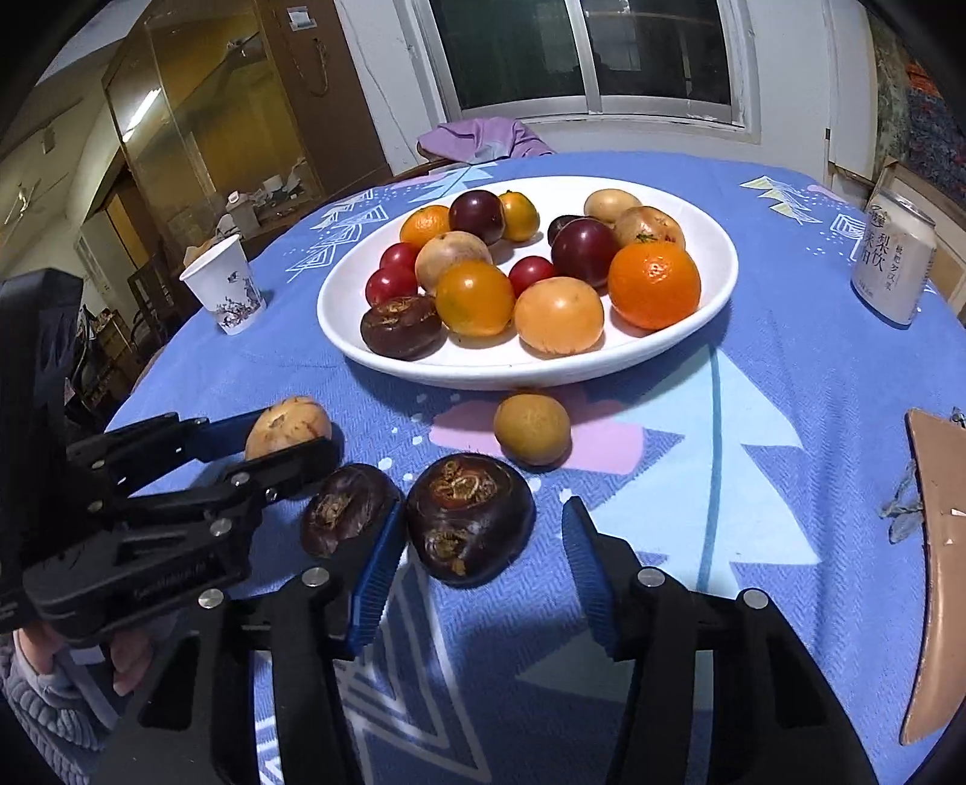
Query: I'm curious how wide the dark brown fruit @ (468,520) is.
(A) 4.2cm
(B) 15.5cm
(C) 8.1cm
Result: A
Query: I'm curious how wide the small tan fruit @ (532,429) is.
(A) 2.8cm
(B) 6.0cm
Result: A
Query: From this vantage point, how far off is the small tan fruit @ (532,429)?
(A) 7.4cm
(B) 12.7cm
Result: B
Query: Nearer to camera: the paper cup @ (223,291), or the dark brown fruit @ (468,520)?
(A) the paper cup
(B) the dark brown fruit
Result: B
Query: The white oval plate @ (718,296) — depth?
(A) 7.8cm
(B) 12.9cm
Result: B
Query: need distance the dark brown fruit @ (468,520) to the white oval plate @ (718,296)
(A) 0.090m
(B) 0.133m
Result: B
